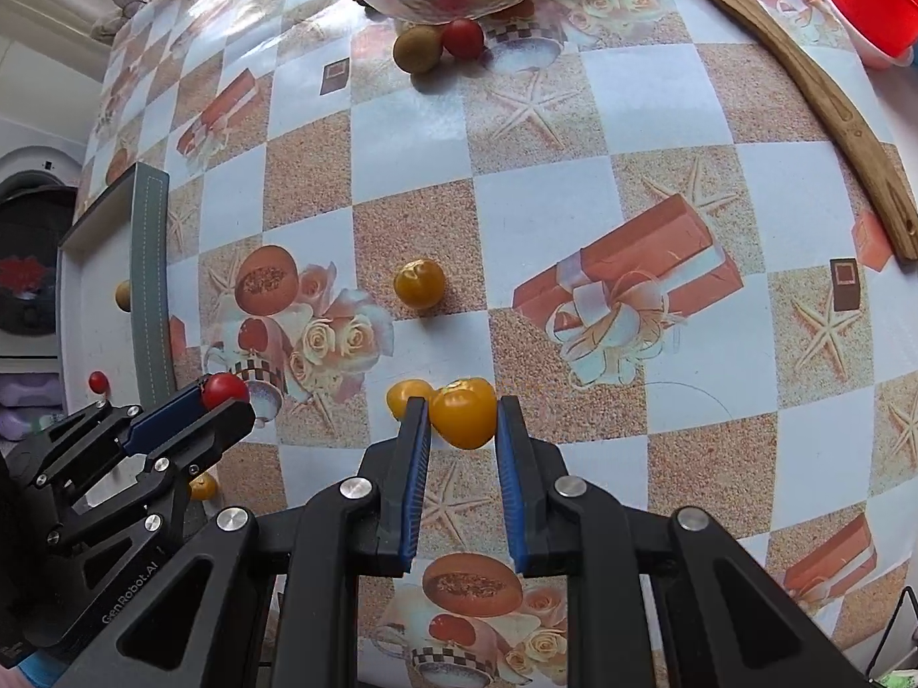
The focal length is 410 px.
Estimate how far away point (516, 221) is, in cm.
18.4
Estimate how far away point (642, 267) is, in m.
0.166
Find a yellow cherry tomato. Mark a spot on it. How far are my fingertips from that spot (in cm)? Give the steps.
Where the fingertips would meet: pixel (463, 419), depth ~ 12.9 cm
Yellow cherry tomato: pixel (464, 406), depth ~ 11.6 cm
Ahead = object depth - fingertip depth = 11.6 - 12.9 = -1.3 cm
Right of the fingertips ~ 0.0 cm
Down from the fingertips ~ -0.8 cm
Total distance = sqrt(ahead**2 + right**2 + down**2) = sqrt((-1.3)**2 + 0.0**2 + (-0.8)**2) = 1.5 cm
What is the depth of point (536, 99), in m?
0.184
